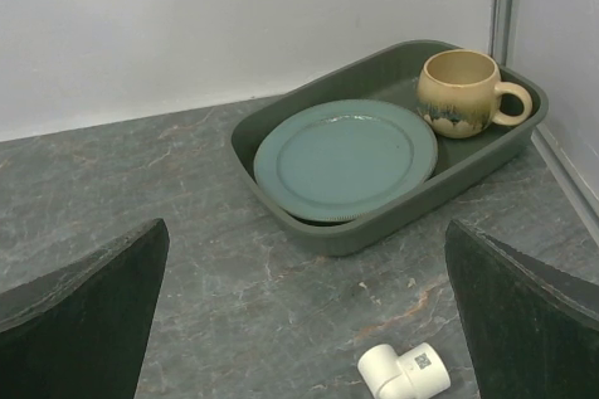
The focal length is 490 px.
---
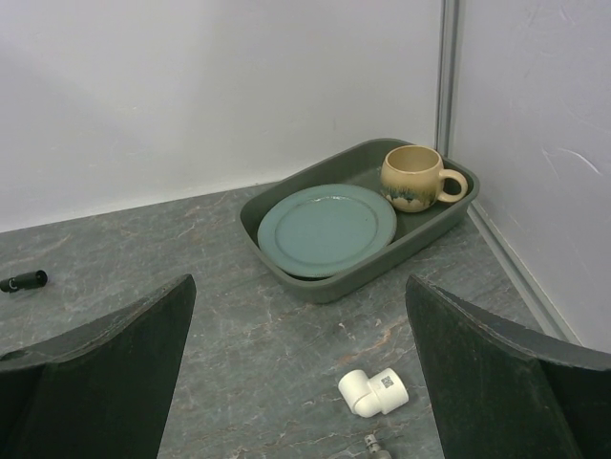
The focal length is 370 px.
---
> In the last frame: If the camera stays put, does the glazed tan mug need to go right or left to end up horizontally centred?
left
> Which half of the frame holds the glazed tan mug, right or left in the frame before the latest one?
right
